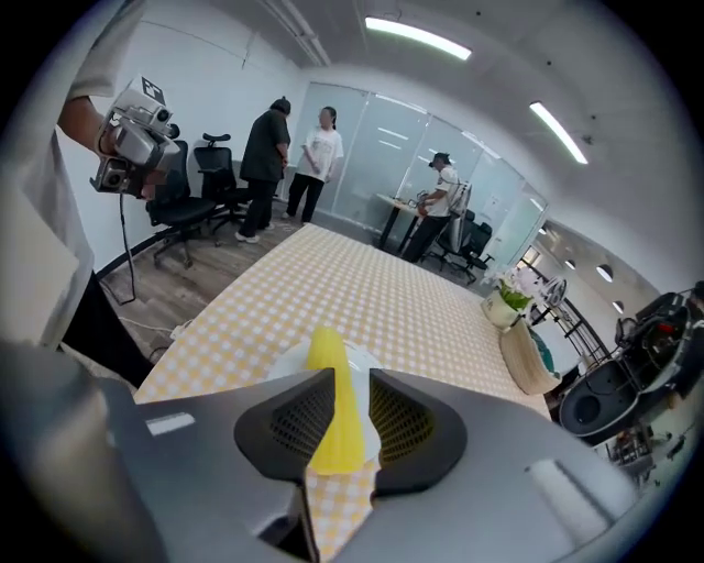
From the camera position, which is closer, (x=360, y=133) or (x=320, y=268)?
(x=320, y=268)

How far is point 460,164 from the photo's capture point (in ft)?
7.215

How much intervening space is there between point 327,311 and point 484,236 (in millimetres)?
3755

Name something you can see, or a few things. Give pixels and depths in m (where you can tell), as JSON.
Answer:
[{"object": "corn cob", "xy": [328, 364]}, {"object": "plant pot", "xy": [503, 309], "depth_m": 0.404}, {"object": "plate", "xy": [289, 360], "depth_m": 0.180}, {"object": "basket", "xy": [527, 356]}]

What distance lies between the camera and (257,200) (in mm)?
1441

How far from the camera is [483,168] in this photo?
7.057 feet

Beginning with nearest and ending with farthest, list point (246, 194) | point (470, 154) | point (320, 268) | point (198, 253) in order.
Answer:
point (320, 268), point (198, 253), point (246, 194), point (470, 154)

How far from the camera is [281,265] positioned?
31.5 cm

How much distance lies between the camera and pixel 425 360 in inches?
10.03

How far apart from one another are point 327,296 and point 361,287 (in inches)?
3.38

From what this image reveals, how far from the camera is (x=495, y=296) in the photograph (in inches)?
17.54

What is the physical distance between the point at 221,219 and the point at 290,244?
81.85 inches

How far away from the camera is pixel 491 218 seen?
8.541 feet

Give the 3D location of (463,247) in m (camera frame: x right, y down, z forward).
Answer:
(2.233, -0.726, 2.943)

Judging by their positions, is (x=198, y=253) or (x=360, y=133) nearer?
(x=198, y=253)

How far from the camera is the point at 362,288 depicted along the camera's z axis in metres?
0.349

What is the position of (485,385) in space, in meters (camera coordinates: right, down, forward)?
(0.260, 0.198, 0.243)

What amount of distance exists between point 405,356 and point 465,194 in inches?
81.84
